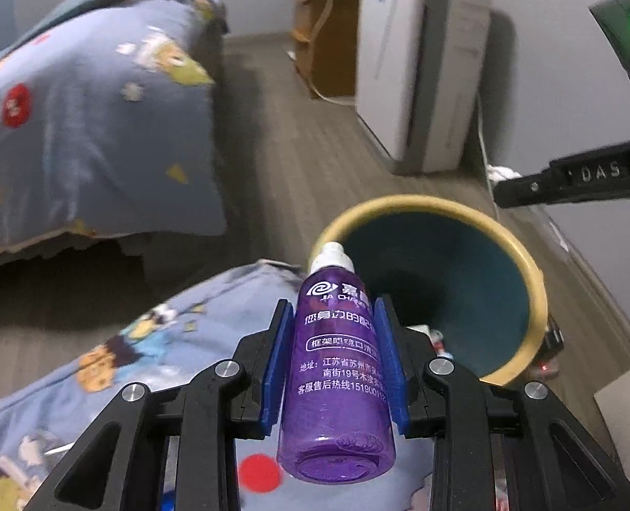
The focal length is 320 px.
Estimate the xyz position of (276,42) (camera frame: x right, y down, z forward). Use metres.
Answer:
(-0.365, -1.825, 2.299)

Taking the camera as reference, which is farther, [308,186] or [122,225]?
[308,186]

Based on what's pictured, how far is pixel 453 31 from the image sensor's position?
57.1 centimetres

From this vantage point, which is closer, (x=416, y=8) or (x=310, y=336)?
(x=310, y=336)

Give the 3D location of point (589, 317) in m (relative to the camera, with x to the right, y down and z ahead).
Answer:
(0.614, 0.160, 0.516)

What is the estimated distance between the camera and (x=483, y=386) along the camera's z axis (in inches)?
2.79

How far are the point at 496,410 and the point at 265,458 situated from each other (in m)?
0.224

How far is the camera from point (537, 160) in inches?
24.82

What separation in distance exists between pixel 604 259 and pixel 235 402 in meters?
0.763

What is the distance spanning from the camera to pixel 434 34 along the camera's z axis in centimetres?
57.8

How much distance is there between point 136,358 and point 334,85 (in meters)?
1.323

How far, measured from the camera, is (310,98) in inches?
51.22

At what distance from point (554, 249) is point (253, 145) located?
95.5 centimetres

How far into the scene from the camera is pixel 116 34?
0.334 m

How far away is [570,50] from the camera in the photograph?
0.410 meters

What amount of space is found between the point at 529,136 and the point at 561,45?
263 millimetres

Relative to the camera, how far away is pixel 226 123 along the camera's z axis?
1.141m

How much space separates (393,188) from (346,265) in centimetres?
74.9

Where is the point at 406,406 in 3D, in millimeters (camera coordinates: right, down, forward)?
(22, 38, 70)

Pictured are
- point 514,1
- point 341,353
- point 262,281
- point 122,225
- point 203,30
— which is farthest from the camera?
point 203,30

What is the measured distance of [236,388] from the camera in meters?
0.075

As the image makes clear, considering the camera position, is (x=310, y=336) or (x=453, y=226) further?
(x=453, y=226)

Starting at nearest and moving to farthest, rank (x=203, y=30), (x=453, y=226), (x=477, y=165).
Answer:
(x=453, y=226), (x=203, y=30), (x=477, y=165)
